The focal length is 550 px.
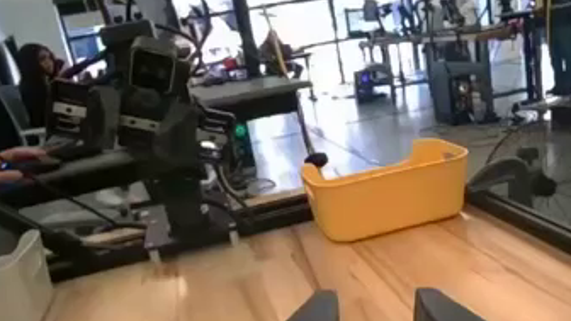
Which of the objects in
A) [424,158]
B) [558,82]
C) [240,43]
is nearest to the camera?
[424,158]

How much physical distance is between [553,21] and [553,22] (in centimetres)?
1.3

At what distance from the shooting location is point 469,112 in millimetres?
4746

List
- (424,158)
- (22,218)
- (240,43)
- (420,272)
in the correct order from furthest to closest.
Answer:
1. (240,43)
2. (424,158)
3. (22,218)
4. (420,272)

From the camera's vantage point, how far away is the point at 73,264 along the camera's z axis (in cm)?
71.8

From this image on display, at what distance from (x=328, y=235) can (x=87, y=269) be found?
31.8 cm

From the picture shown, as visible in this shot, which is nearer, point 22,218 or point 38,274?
point 38,274

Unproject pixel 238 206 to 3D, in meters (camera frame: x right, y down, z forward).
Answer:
(-0.069, 0.071, 0.843)

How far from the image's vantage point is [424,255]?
22.85 inches

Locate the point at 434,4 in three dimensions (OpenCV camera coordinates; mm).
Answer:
(1272, -1319, 4734)

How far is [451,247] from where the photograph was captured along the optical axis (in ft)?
1.93

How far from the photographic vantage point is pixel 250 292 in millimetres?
573

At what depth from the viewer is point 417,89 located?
5061mm

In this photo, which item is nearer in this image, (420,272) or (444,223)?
(420,272)

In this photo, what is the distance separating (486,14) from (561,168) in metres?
2.78

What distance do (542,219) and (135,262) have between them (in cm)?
50.7

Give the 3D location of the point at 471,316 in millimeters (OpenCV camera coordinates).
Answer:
(31, 26, 87)

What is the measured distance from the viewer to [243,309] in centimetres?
53.7

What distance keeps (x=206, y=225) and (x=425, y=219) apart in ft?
0.95

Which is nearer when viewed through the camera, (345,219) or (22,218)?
(345,219)

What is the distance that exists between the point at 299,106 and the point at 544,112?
3369 millimetres

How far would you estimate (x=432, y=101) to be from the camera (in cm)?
492.3

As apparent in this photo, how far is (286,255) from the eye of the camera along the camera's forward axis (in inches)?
25.81
